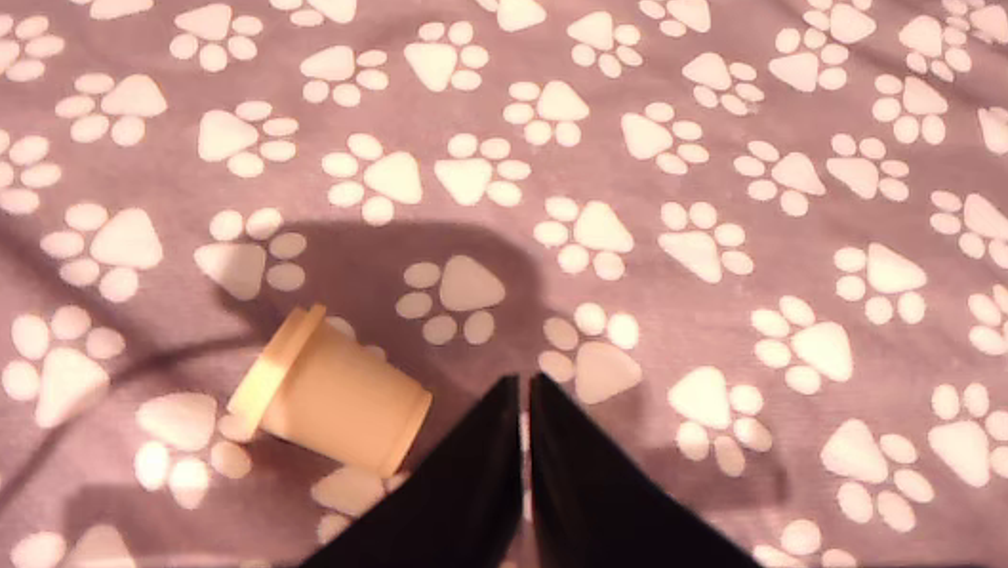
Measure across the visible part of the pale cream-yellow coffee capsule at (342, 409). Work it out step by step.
Physical size ≈ 4.3 cm
Opposite edges: (263, 353), (404, 453)
Apparent size = sqrt((404 - 263)^2 + (453 - 353)^2) = 173 px
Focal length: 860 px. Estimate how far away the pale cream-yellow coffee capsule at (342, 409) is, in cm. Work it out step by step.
Distance = focal length * physical size / apparent size = 860 * 4.3 / 173 = 21.4 cm
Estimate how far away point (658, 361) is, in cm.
26.1
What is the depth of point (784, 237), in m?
0.297
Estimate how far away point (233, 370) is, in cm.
23.6
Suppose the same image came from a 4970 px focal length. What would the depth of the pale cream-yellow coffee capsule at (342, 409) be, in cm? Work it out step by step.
Distance = focal length * physical size / apparent size = 4970 * 4.3 / 173 = 123.5 cm
